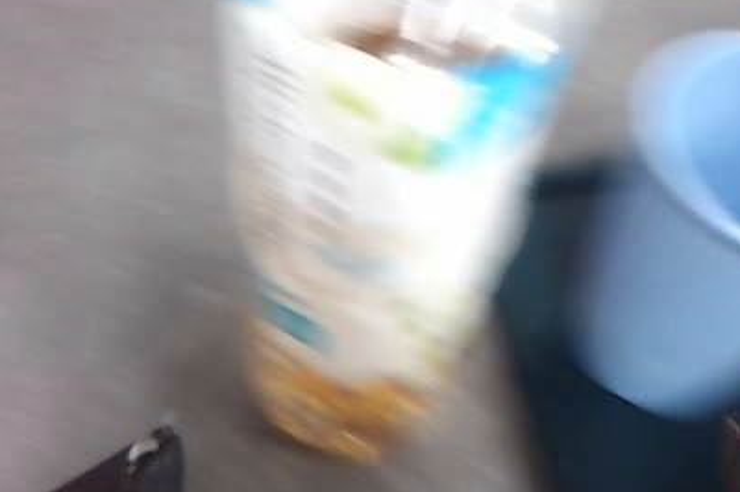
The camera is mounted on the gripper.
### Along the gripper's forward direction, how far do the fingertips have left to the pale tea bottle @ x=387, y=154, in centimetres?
3.9 cm

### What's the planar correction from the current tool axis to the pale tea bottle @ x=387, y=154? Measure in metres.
Left: 0.013 m / up: 0.034 m

